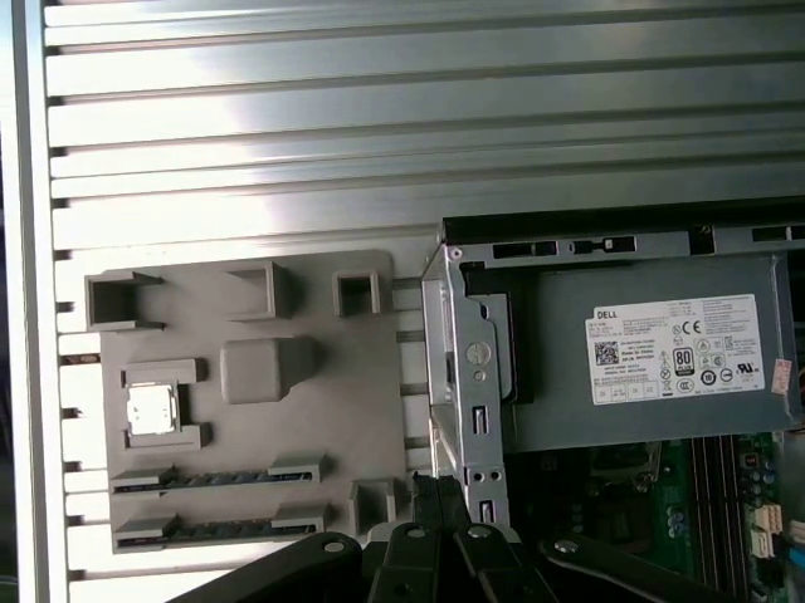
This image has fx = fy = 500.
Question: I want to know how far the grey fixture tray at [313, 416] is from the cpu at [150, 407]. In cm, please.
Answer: 11.5 cm

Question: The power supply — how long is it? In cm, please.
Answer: 12.0 cm

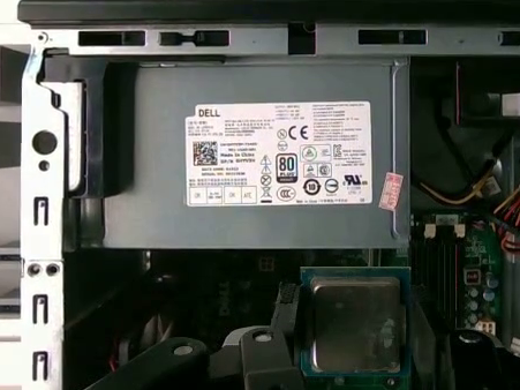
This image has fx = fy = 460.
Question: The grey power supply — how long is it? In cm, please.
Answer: 11.5 cm

